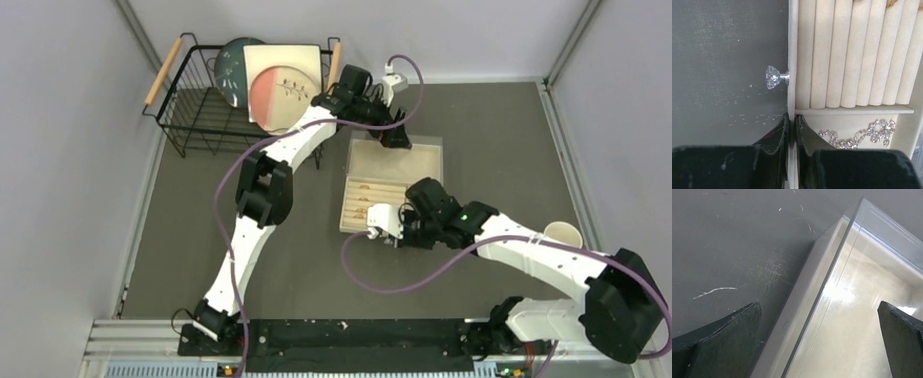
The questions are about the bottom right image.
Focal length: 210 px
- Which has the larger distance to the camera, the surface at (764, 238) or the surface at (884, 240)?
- The surface at (764, 238)
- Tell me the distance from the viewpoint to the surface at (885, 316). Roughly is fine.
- 13 cm
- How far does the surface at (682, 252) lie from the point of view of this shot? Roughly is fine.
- 21 cm
